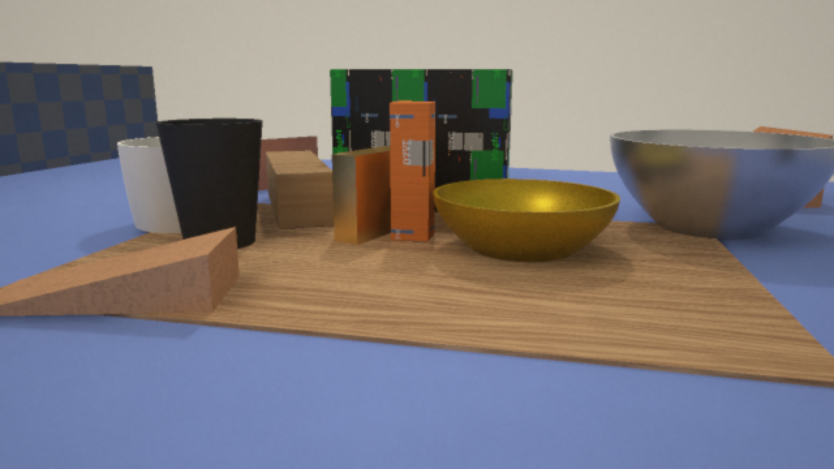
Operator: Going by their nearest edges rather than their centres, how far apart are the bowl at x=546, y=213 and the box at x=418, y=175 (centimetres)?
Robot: 0.5
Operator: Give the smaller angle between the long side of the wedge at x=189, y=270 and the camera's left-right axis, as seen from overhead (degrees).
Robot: 3
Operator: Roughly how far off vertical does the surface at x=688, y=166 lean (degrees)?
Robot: 15
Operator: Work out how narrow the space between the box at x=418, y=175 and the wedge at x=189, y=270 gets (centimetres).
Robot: 14.0
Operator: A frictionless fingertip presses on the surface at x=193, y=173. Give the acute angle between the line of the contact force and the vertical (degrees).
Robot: 83
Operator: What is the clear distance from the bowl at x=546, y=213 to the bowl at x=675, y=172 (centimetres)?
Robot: 3.9
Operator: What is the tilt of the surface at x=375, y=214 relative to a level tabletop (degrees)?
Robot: 90
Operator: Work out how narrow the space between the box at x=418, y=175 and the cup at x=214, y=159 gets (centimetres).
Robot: 10.1
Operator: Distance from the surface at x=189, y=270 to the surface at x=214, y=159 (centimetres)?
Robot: 13.2
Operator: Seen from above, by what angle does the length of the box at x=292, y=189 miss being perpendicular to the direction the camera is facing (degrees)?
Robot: 74
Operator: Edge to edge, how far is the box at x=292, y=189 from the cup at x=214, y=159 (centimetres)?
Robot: 2.6
